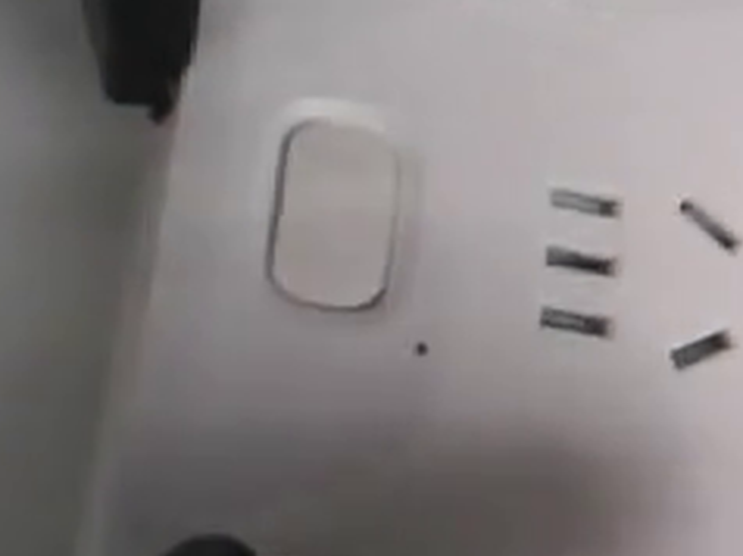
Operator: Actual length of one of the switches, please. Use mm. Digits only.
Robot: 17
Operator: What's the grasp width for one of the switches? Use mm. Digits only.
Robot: 11
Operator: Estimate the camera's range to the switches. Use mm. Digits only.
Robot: 142
